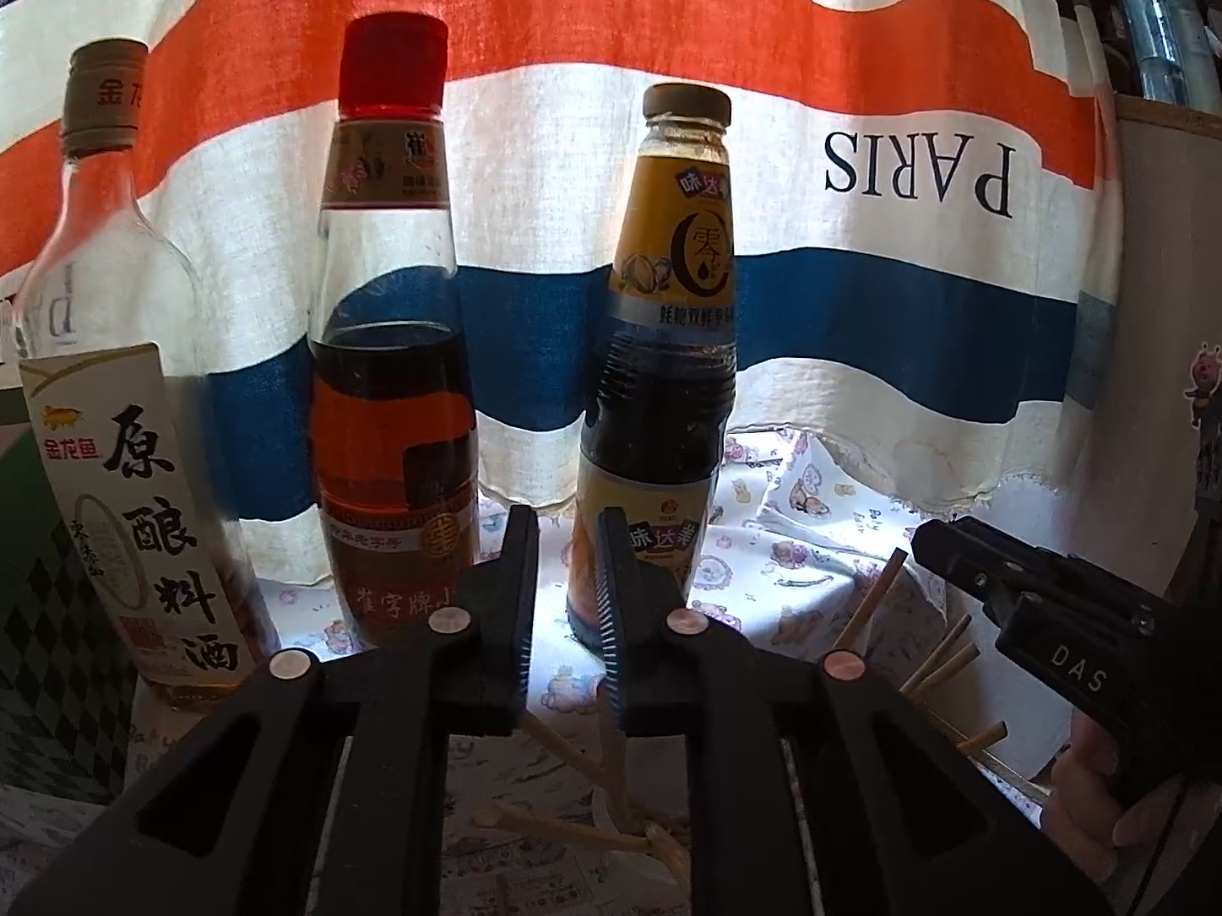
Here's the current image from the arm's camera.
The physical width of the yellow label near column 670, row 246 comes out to 0.040 m.
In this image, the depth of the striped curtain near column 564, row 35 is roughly 0.152 m.
